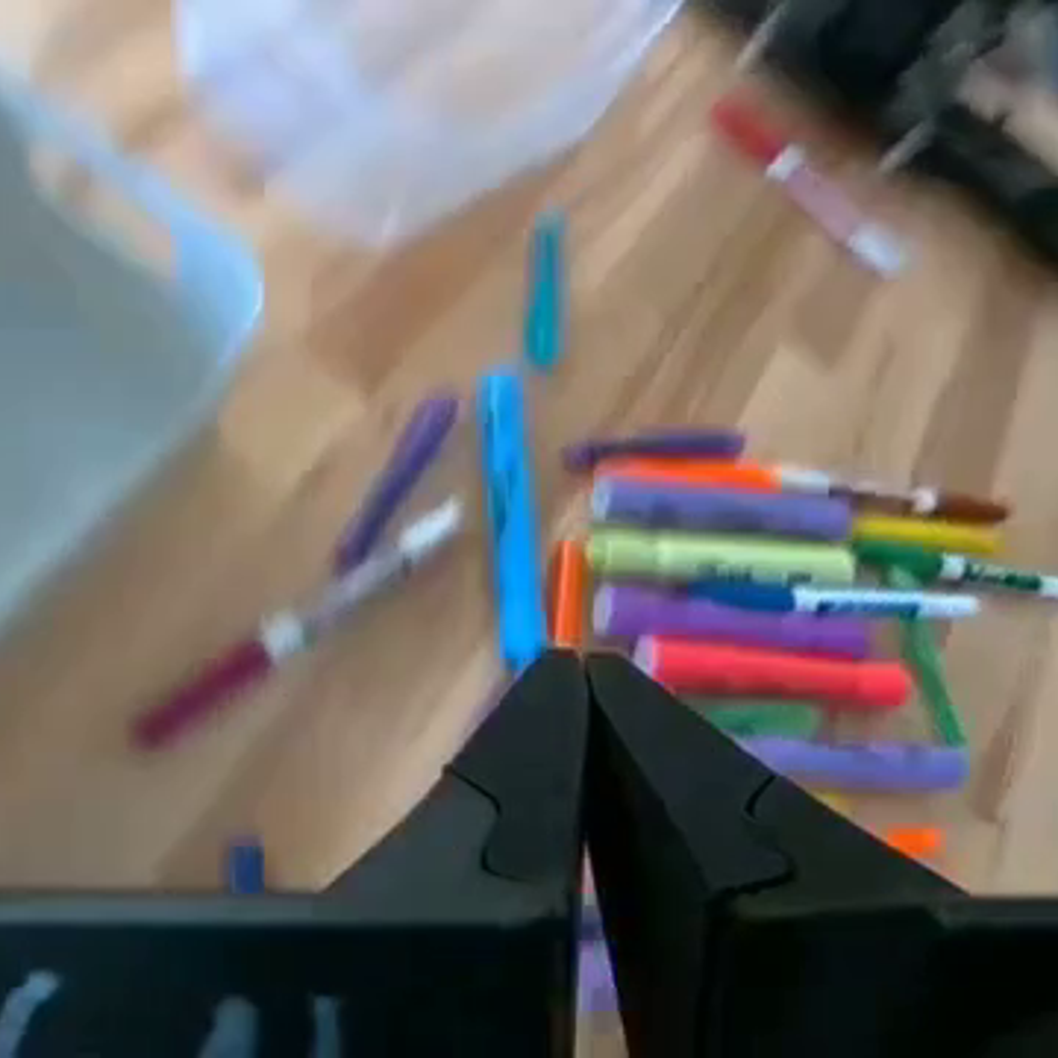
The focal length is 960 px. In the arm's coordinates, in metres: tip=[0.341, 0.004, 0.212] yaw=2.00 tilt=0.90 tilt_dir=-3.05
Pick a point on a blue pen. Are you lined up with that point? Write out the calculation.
Blue pen: at (506, 515)
Going straight down, the gripper lands at: (271, 907)
Error right in the image ≈ 0.069 m
Error up in the image ≈ 0.138 m
Image right, in the arm's axes = (cos(yaw), sin(yaw)) = (cos(2.00), sin(2.00)) = (-0.416, 0.909)
Image up, in the arm's axes = (-sin(yaw), cos(yaw)) = (-0.909, -0.416)
Move = error right × image right + error up × image up = 0.069 × (-0.416, 0.909) + 0.138 × (-0.909, -0.416) = (-0.154, 0.005) m
Target = tip + move = (0.341, 0.004) + (-0.154, 0.005) = (0.187, 0.009) m
Distance to move = √((-0.154)² + 0.005²) = 0.154 m
Lined up (within 0.02 m)? 0.154 ≥ 0.02, so no
